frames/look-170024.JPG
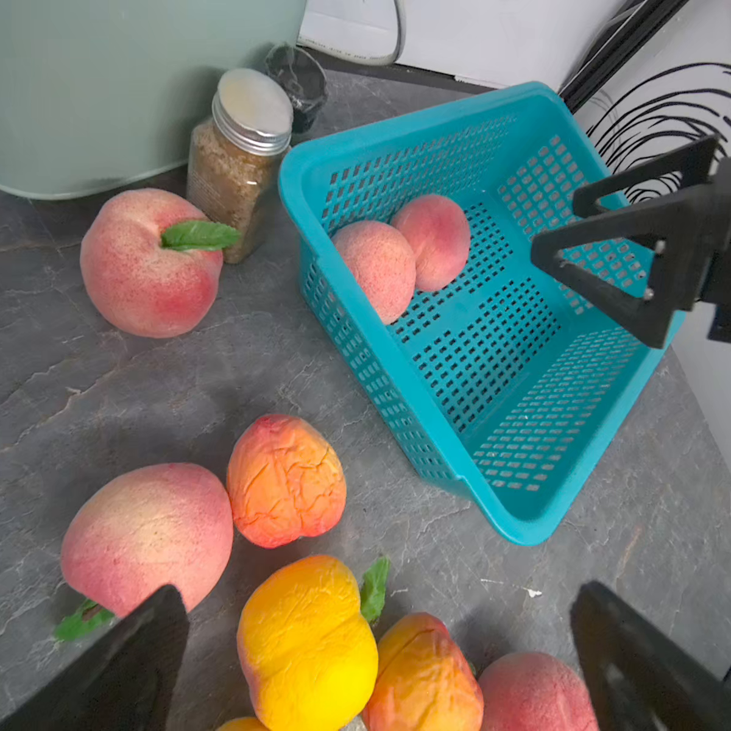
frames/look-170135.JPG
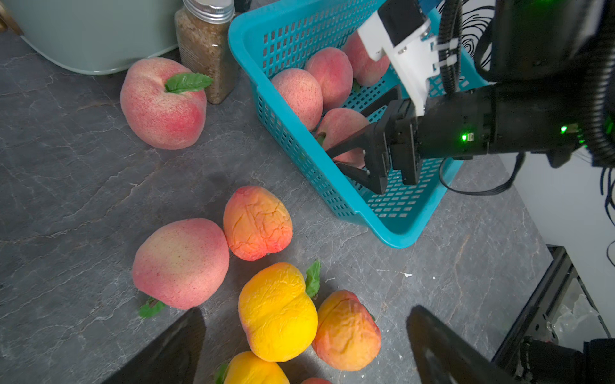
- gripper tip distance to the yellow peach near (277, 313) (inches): 4.0
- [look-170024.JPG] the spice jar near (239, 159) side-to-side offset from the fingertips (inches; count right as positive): -3.1
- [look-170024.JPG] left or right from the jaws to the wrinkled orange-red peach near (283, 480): left
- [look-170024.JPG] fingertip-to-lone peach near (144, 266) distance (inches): 7.9
